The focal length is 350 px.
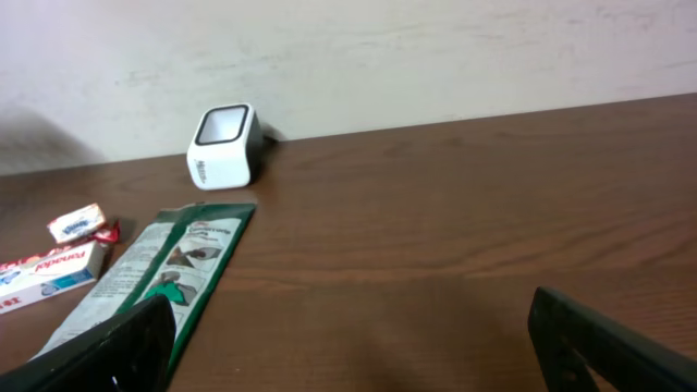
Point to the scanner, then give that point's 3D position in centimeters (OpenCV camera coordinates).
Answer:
(224, 146), at (-16.6, -6.6, 48.7)

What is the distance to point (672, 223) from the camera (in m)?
0.32

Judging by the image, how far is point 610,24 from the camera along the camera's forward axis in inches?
19.65

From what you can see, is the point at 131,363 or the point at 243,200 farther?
the point at 243,200

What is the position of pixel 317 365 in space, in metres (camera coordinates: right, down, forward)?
(-0.021, 0.126, 0.260)

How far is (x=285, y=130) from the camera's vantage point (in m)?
0.62

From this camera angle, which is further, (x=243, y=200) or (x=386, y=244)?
(x=243, y=200)

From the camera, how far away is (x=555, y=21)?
50.1cm

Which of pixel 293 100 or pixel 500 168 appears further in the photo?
pixel 293 100

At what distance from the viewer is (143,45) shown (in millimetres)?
559

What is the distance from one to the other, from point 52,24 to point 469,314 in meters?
0.72

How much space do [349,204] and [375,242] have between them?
8.1 centimetres

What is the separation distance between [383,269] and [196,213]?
0.838 feet

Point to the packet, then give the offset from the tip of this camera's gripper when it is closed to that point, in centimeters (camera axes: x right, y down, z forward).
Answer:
(162, 271), offset (-18.2, 4.2, 25.6)

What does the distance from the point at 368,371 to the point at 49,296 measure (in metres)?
0.35

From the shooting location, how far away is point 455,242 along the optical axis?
34.7cm

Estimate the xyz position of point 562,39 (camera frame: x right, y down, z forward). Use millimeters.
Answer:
(318, -227, 514)

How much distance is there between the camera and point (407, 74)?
1.825 ft

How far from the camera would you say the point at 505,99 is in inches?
22.27
